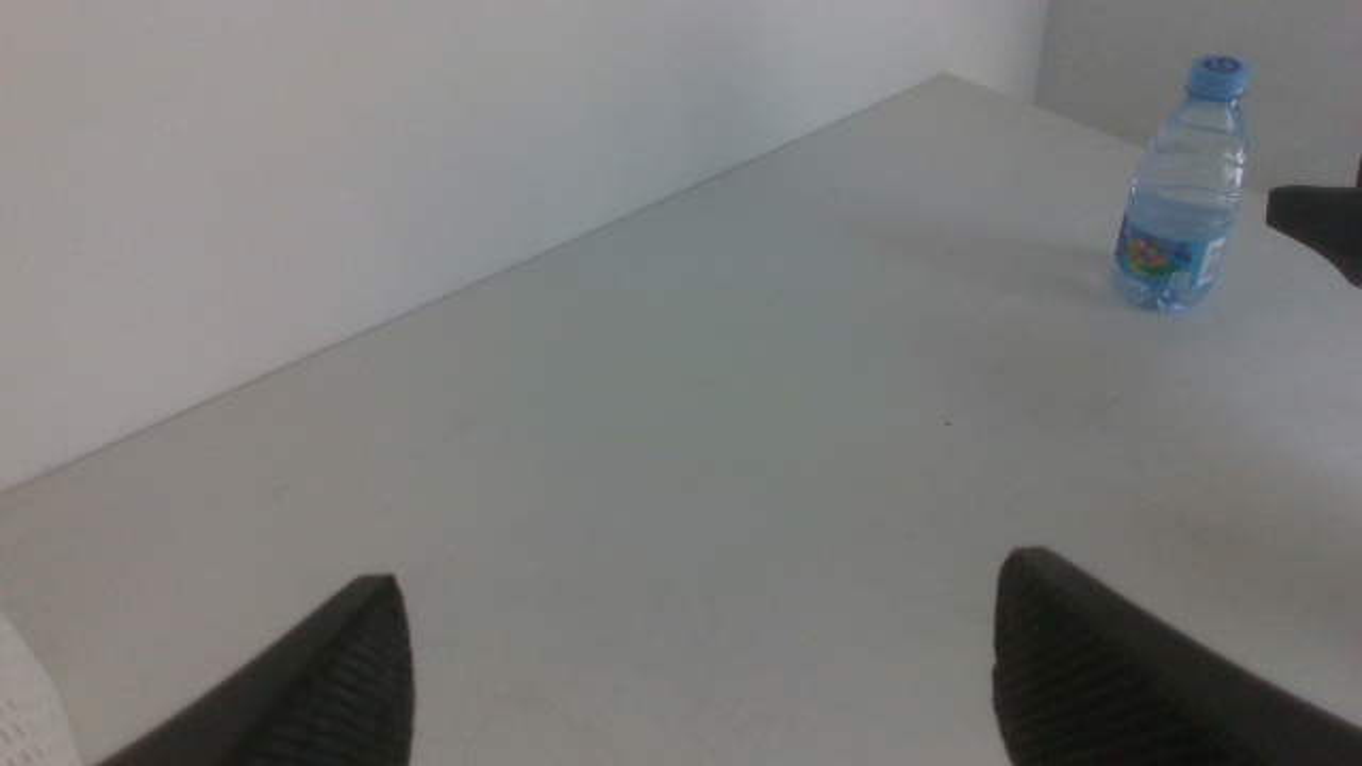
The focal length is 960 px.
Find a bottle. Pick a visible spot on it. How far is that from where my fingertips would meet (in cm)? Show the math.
Where the fingertips would meet: at (713, 632), depth ≈ 11.9 cm
Bottle: at (1184, 190), depth ≈ 58.9 cm
Ahead = object depth - fingertip depth = 58.9 - 11.9 = 47.0 cm
Right of the fingertips ≈ 30.1 cm
Down from the fingertips ≈ -14.8 cm
Distance = √(ahead² + right² + down²) = √(47.0² + 30.1² + (-14.8)²) = 57.7 cm
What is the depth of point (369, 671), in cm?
10.2
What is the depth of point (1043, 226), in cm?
74.7
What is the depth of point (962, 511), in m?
0.540
